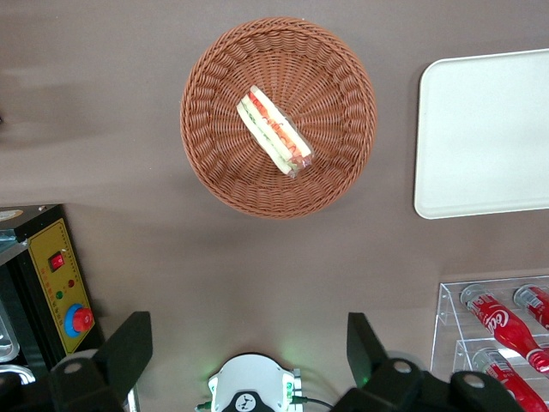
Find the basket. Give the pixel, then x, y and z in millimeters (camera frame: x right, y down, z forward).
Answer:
(214,163), at (-101, -77, 545)

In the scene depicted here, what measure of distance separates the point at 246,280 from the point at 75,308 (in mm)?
312

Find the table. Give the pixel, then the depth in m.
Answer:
(103, 103), 0.535 m

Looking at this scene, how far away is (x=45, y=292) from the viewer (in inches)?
20.77

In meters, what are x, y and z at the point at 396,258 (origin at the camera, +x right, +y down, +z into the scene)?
(0.230, 0.093, 0.637)

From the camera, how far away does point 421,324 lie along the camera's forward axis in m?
0.691

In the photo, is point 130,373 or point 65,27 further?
point 65,27

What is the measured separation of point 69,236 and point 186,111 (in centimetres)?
34.3

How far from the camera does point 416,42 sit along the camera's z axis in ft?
1.665

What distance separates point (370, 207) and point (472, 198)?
184 millimetres

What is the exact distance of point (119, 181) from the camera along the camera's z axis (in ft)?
1.903

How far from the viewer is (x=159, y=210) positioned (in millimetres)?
600

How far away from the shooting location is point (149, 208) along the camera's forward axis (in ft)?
1.961

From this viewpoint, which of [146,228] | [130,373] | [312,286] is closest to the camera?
[130,373]

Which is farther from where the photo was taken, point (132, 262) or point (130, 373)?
point (132, 262)

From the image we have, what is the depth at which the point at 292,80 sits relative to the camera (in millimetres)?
510

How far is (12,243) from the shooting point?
47.6 cm

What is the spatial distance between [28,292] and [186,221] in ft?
0.853

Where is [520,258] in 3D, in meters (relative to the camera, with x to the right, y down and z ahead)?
(0.470, 0.093, 0.638)
